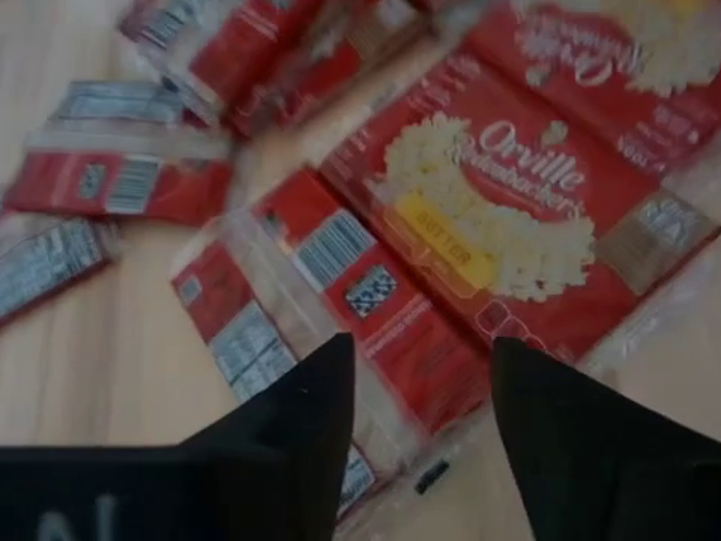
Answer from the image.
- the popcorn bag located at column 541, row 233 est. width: 10.1 centimetres
